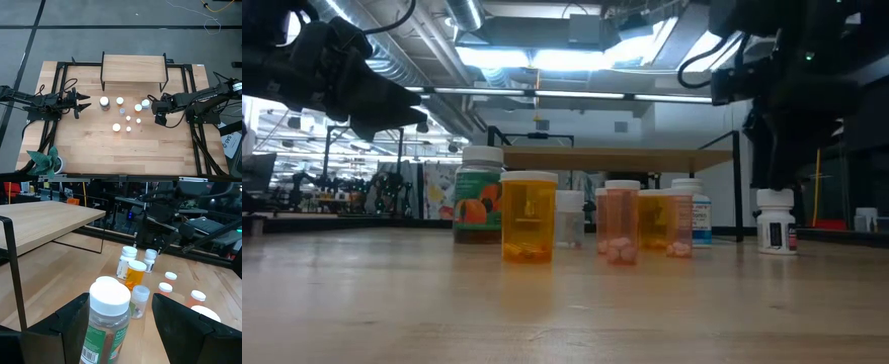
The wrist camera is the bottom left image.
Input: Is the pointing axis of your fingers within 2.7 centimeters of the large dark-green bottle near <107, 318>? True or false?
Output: false
